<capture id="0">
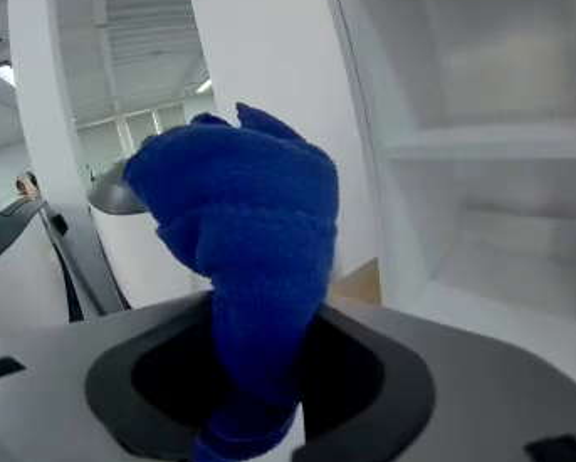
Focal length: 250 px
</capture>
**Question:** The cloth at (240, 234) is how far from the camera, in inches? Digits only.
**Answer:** 3.1

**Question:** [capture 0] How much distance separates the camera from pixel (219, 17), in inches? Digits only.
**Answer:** 32.2

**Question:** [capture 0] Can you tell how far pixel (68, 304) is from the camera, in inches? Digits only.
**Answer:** 22.0

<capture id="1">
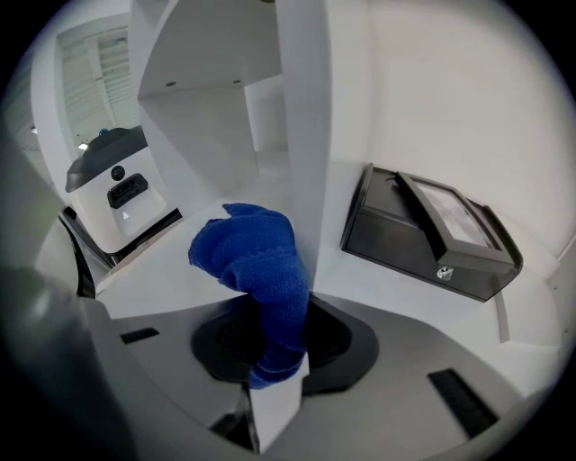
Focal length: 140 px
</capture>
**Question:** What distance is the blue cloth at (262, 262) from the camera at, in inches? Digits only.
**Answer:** 2.9

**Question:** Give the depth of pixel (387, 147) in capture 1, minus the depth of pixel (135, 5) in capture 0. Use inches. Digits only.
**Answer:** -53.0

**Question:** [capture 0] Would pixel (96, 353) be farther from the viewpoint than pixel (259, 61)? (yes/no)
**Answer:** No.

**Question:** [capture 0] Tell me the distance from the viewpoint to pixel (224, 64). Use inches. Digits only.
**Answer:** 37.2

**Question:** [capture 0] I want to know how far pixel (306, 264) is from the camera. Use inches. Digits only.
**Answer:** 3.4

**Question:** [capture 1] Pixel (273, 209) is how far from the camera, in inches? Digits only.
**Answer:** 9.4

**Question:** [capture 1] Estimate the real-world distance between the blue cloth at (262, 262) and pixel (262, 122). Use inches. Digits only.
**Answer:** 13.8

